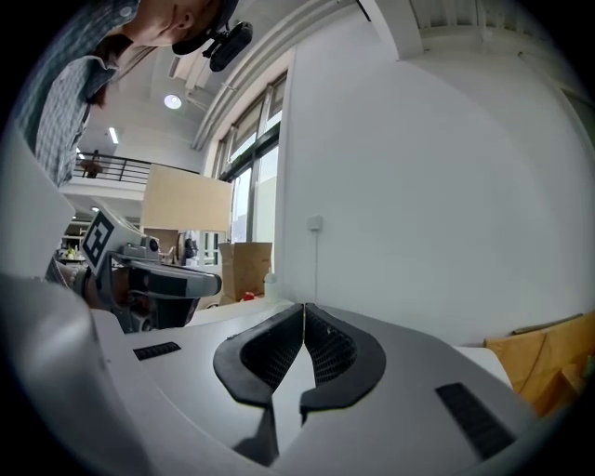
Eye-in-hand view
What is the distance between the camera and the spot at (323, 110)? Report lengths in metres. 0.861 m
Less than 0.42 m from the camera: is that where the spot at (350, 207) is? no
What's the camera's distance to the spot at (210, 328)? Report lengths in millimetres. 465 mm
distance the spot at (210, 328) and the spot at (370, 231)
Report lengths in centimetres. 85.2 cm
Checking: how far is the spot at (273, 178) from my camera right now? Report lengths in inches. 68.9 in
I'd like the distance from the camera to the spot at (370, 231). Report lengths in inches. 25.4 in
